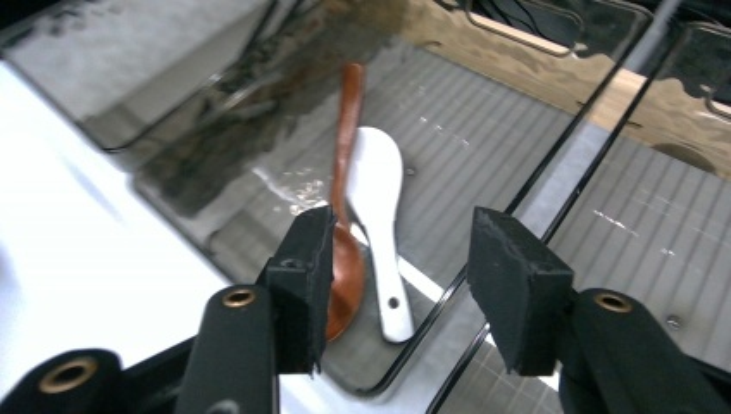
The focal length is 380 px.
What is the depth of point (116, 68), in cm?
30.9
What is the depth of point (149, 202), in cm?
26.4
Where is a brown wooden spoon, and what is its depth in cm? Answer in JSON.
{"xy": [349, 271], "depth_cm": 20.3}
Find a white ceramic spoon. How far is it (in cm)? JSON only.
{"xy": [376, 164], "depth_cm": 24.1}
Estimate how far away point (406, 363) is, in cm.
19.5
